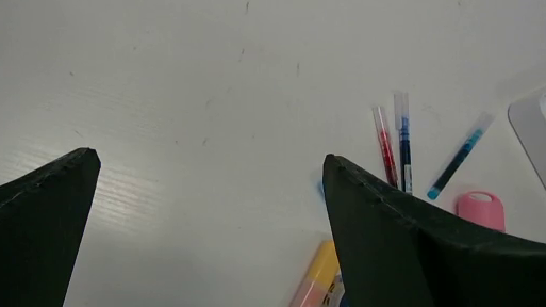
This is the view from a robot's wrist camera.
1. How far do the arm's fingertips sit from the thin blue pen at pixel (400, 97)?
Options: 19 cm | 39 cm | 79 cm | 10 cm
39 cm
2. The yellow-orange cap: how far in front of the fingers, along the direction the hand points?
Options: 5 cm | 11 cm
5 cm
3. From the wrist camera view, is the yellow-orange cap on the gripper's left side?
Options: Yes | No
No
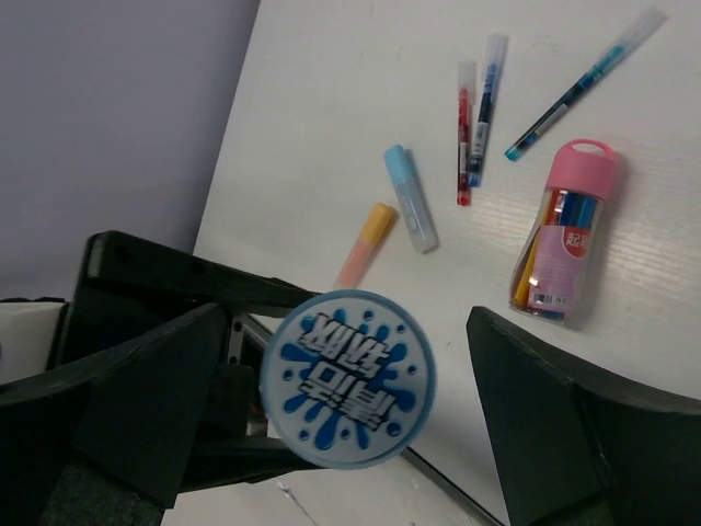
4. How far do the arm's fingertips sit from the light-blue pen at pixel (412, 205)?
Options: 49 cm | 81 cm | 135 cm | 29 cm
29 cm
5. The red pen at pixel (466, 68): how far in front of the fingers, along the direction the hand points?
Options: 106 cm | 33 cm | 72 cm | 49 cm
33 cm
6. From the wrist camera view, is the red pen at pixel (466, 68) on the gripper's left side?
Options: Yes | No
No
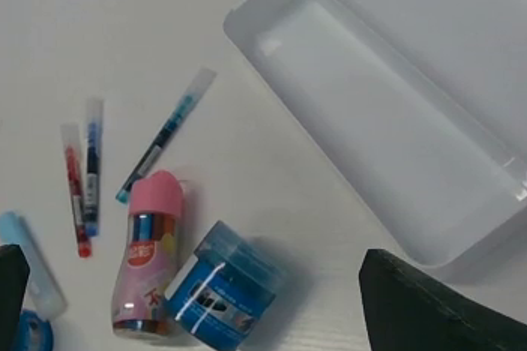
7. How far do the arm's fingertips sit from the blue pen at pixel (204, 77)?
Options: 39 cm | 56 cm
39 cm
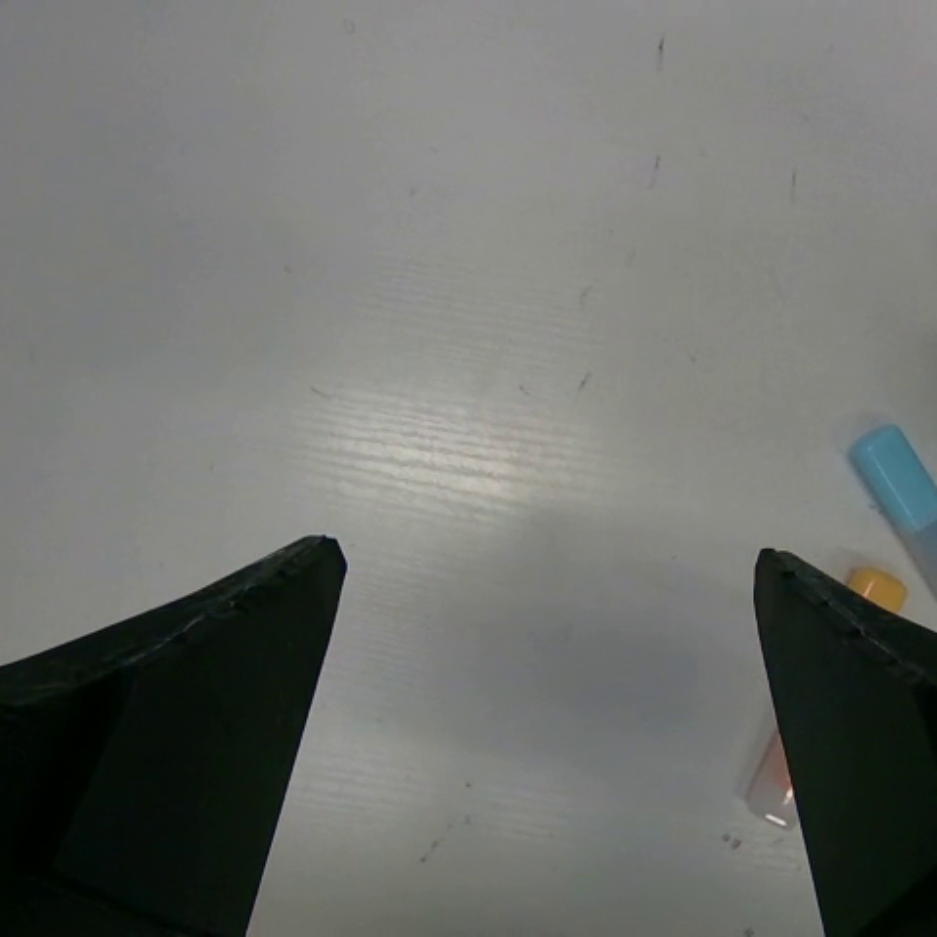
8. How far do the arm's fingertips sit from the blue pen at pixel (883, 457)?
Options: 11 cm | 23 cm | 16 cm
23 cm
